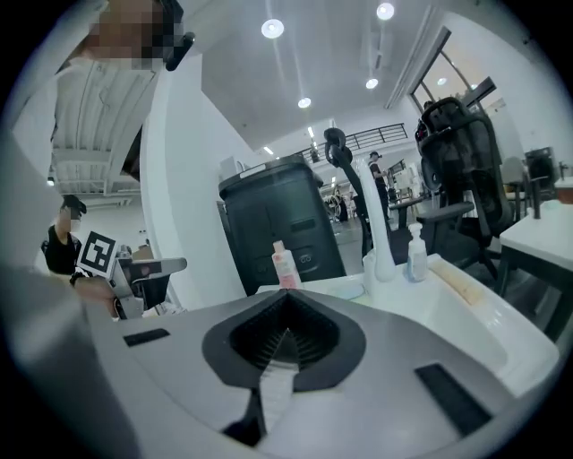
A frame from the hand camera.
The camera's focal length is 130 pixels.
Ranking the surface at 386,122 and the surface at 378,239 by depth, the farther comes out as the surface at 386,122.
Judging by eye, the surface at 348,104 is 425.5 cm from the camera.
Going straight from the surface at 214,316 to the surface at 378,239 covers 18.4 cm.
Measured from the camera, the surface at 214,316 is 6.3 cm away.
Between the surface at 266,175 and the surface at 255,100, the one lying at greater depth is the surface at 255,100.
The z-distance from the camera to the surface at 376,285 is 33.1 cm.
